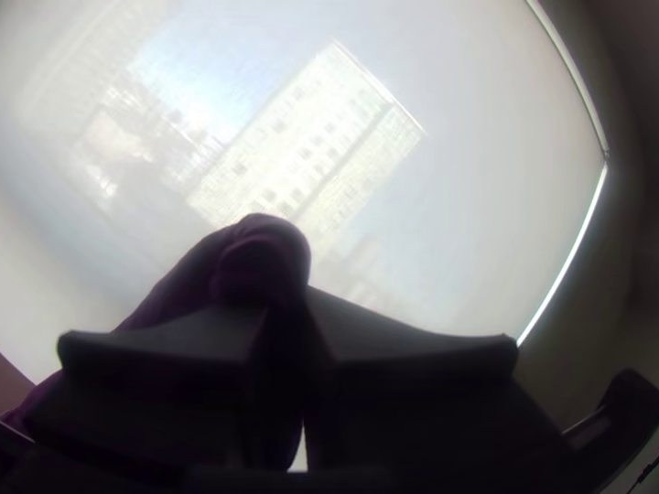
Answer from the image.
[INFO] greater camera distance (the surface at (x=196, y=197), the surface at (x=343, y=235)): surface at (x=343, y=235)
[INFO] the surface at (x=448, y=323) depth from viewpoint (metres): 0.61
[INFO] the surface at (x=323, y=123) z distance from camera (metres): 0.45
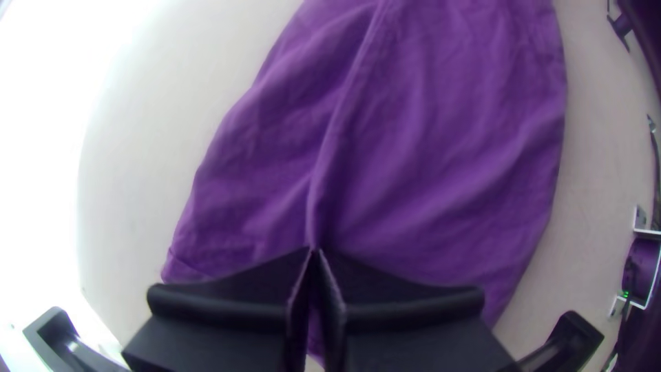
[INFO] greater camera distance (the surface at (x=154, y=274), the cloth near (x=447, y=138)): surface at (x=154, y=274)
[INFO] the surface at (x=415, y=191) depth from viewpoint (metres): 0.10
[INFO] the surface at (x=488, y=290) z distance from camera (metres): 0.09
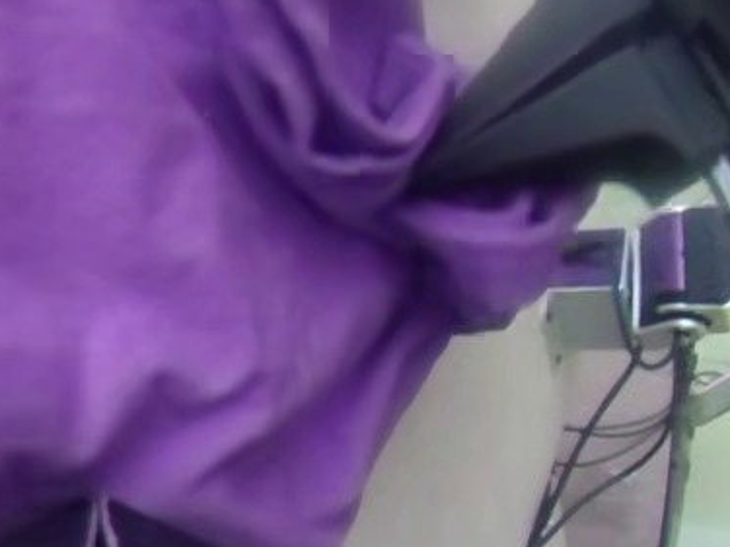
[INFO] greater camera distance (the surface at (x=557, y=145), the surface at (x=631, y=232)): surface at (x=631, y=232)
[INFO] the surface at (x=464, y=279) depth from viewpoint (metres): 0.17
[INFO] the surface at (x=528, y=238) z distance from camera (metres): 0.17
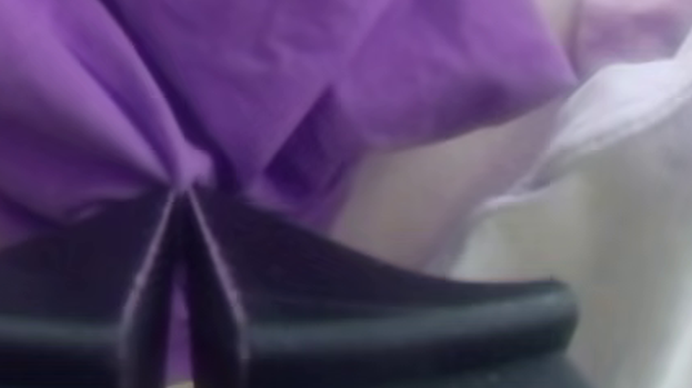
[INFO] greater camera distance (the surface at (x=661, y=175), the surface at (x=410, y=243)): surface at (x=410, y=243)
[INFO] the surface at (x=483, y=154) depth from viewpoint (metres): 0.19
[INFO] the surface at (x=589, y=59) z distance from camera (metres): 0.18
